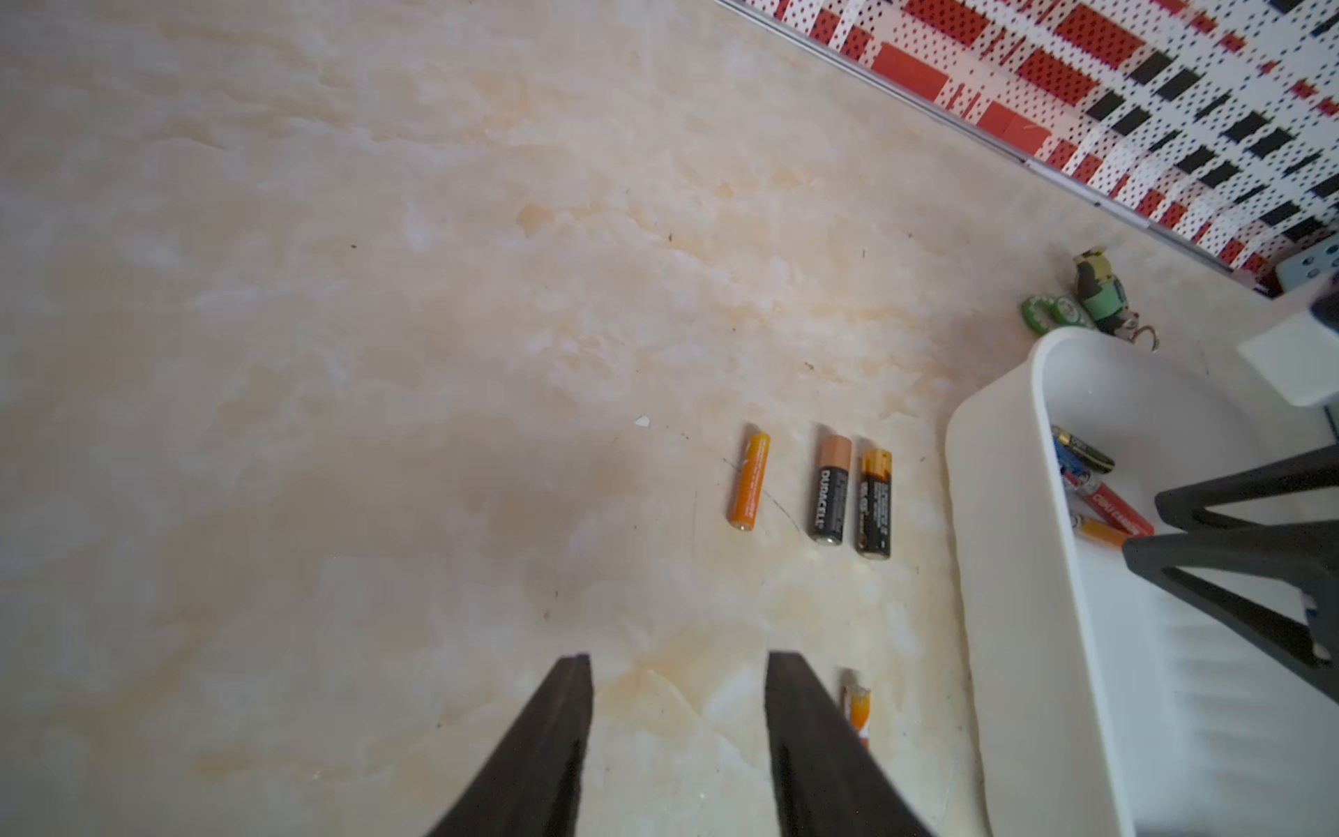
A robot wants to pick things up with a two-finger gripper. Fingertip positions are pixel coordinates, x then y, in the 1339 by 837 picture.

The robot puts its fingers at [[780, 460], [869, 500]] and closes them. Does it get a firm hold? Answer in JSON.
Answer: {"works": false, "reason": "blocked"}

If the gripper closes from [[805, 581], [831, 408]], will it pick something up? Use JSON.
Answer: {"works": true}

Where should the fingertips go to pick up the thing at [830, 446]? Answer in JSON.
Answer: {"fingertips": [[809, 576], [840, 416]]}

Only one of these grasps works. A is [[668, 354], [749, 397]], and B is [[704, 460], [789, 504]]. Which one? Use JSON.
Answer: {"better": "B", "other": "misses"}

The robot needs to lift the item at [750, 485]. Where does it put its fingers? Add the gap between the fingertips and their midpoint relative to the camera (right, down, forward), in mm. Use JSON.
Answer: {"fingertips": [[716, 469], [776, 494]], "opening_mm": 31, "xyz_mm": [33, 30, 218]}

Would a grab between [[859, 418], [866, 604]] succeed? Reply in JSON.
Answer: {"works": true}

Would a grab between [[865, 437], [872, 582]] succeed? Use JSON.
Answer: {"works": true}

